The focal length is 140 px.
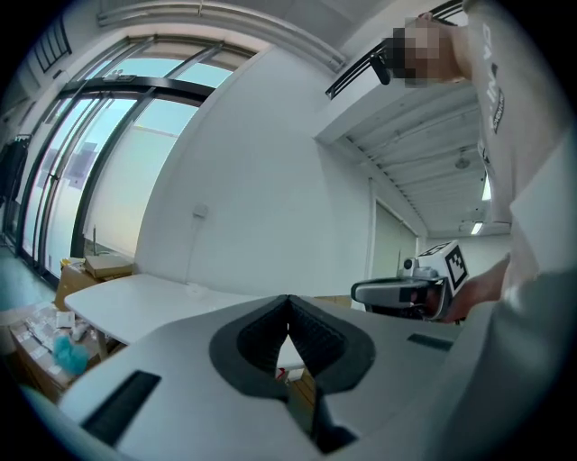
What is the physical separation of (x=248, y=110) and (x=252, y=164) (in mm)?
633

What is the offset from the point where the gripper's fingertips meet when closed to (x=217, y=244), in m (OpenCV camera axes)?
(-0.494, 0.048, 0.769)

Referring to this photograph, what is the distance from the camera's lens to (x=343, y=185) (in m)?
1.473

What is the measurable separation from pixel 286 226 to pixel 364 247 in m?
1.111

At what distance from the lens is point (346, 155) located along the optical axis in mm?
1520

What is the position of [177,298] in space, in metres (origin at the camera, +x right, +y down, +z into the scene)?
(-0.535, 0.332, 0.508)

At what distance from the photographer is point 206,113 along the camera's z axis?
0.858 meters

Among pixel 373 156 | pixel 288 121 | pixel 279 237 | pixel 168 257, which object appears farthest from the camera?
pixel 373 156

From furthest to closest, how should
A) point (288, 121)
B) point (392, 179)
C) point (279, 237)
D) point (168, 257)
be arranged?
point (392, 179)
point (288, 121)
point (279, 237)
point (168, 257)

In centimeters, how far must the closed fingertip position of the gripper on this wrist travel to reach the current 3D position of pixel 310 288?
118.0

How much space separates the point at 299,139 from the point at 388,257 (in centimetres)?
247.3

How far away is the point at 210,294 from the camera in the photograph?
2.247 feet

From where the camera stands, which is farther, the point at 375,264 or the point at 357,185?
the point at 375,264

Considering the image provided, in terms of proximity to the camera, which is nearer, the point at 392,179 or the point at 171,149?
the point at 171,149

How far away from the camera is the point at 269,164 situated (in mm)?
1092

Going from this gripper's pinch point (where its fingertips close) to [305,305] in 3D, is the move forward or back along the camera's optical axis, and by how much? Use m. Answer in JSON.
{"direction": "back", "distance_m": 0.022}

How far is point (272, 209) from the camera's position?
3.529 feet

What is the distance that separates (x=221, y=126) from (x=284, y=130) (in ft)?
1.996

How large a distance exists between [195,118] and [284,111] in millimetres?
921

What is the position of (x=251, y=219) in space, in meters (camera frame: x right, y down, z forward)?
(-0.269, -0.080, 0.997)

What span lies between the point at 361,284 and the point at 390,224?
9.568 ft

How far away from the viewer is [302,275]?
3.750 feet

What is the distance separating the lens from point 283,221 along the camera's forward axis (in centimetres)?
110.8

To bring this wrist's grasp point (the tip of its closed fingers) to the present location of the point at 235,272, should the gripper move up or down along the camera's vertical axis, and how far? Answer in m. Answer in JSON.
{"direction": "down", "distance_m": 0.250}

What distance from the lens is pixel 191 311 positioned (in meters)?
0.452

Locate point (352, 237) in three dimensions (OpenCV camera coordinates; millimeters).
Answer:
(749, 85, 1479)

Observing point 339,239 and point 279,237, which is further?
point 339,239
